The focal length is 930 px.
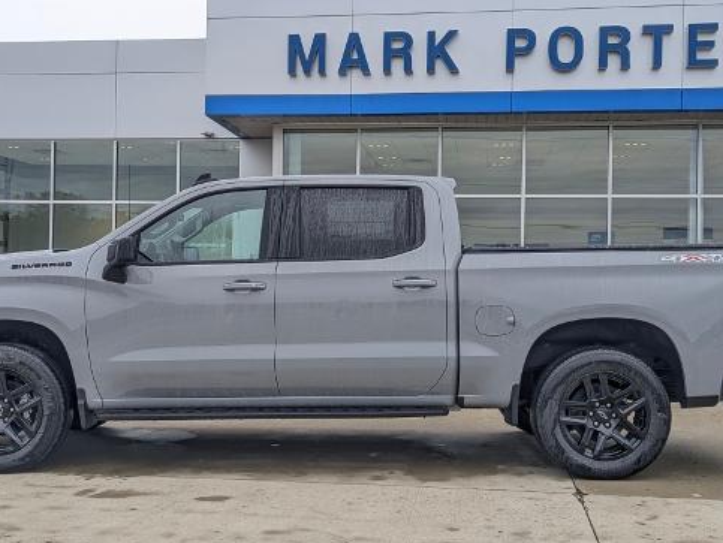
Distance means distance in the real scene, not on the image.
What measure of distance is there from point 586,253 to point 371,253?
143 centimetres

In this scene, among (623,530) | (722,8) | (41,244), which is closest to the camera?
(623,530)

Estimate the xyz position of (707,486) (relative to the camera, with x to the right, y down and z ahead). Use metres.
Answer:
(2.29, 1.43, 6.28)

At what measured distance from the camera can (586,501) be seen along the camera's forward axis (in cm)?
576

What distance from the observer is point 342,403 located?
20.6 feet

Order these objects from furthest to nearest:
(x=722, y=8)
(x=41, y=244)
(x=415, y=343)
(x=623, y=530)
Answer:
(x=41, y=244)
(x=722, y=8)
(x=415, y=343)
(x=623, y=530)

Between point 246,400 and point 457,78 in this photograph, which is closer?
point 246,400

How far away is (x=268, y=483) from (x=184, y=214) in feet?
6.26

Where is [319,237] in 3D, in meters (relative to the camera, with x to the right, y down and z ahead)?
(-0.29, -0.24, 6.41)

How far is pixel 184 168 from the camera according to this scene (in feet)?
60.8

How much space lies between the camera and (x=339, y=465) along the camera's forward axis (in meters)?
6.73

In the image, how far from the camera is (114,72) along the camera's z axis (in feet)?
59.8

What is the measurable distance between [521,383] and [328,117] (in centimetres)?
901

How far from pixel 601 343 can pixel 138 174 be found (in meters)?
13.9

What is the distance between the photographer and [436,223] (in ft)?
21.0

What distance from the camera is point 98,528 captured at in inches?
198

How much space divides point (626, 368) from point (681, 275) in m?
0.71

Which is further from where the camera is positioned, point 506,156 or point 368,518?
point 506,156

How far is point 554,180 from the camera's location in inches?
601

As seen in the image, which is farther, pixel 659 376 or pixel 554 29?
pixel 554 29

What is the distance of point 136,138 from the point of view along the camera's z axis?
723 inches

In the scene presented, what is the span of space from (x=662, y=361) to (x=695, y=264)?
2.46ft

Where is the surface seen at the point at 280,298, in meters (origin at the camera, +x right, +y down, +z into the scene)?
(-0.54, 0.18, 6.21)
